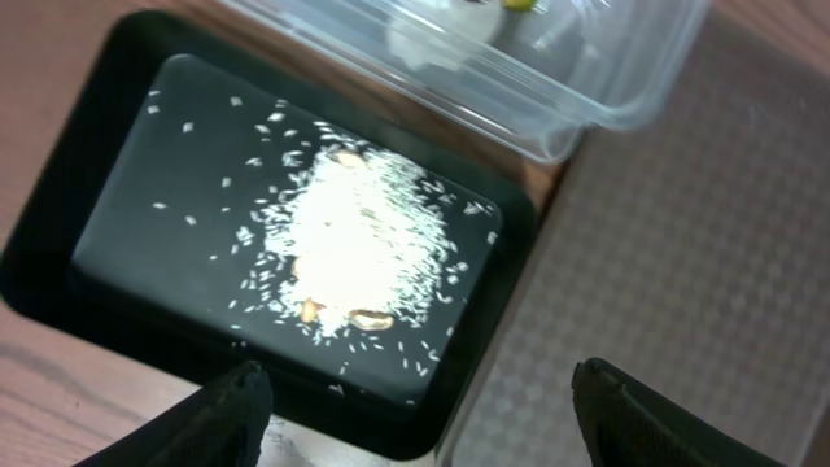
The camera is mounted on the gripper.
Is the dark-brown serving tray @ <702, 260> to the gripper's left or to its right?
right
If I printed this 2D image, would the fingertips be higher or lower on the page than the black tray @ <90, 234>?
lower
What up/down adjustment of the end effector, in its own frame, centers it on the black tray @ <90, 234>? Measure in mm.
46 millimetres down
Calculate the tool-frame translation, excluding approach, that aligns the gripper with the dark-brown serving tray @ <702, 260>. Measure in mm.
216 millimetres to the right / 85 millimetres down
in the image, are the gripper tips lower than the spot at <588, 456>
no
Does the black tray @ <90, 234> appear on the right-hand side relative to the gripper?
no
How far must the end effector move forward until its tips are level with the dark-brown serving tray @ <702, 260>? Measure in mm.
206 millimetres
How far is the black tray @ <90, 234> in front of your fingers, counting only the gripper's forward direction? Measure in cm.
16.9 centimetres
